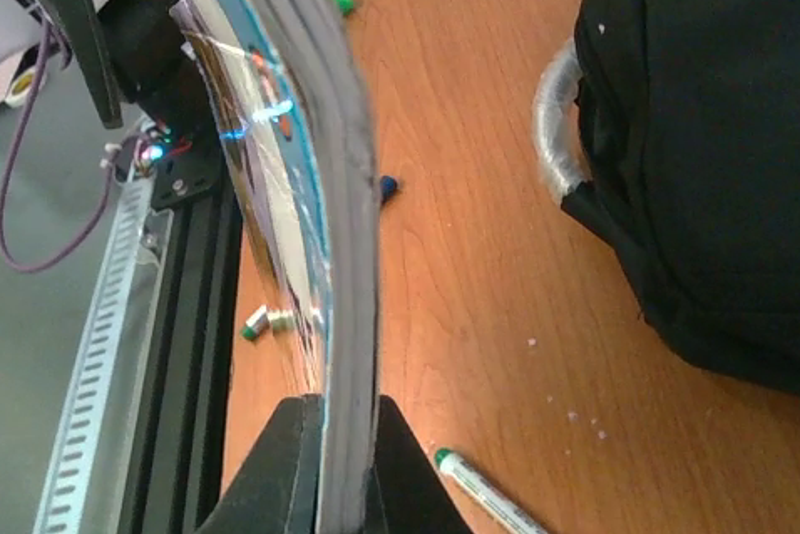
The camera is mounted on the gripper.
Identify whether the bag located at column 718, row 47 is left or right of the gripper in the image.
right
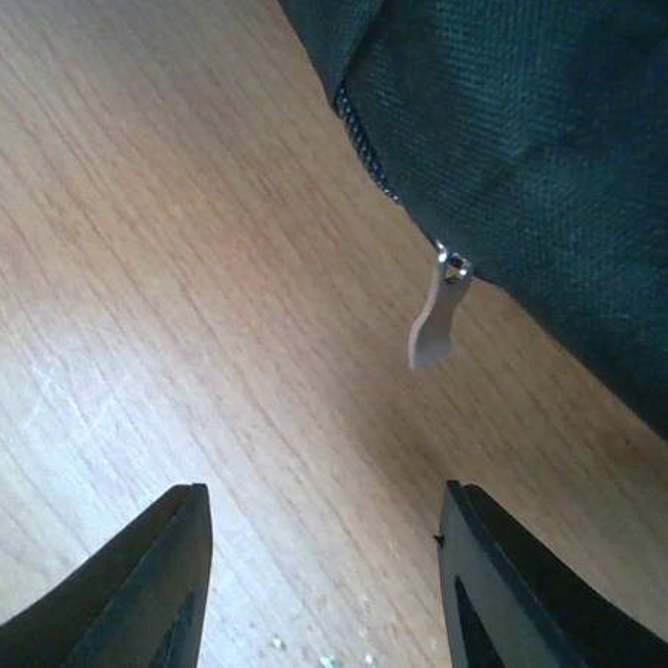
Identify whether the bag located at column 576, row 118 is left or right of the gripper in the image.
right
